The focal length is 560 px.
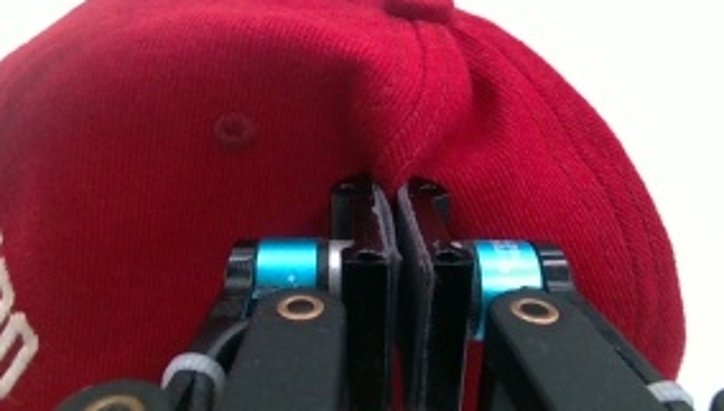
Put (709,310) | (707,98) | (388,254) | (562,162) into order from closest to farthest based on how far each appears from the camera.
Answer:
(388,254) → (562,162) → (709,310) → (707,98)

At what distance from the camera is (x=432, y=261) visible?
82 millimetres

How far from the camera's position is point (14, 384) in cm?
12.2

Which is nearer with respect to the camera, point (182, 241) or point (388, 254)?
point (388, 254)

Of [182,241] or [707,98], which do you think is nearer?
[182,241]

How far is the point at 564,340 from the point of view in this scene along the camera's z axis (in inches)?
2.72

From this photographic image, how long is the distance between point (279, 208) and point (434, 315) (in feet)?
0.15

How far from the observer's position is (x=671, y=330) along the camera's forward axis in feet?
0.35

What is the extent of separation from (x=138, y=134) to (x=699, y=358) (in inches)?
8.45

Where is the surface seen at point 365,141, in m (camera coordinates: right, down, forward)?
(0.001, -0.012, 0.106)

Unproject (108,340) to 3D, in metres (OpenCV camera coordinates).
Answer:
(-0.056, 0.030, 0.119)

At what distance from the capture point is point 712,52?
1.182ft

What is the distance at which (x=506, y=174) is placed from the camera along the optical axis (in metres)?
0.10

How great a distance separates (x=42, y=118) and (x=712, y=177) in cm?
29.4

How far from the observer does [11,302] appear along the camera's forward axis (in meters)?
0.12

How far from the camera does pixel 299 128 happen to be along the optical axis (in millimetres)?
110

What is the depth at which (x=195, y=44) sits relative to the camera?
10.3 cm

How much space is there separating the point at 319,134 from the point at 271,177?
14 mm

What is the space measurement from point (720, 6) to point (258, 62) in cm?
42.1

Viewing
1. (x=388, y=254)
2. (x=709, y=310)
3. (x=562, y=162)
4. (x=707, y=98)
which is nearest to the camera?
(x=388, y=254)

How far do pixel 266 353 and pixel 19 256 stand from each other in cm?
8.8

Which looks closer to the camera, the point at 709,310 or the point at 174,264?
the point at 174,264

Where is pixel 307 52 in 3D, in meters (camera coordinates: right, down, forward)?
(-0.011, -0.029, 0.104)
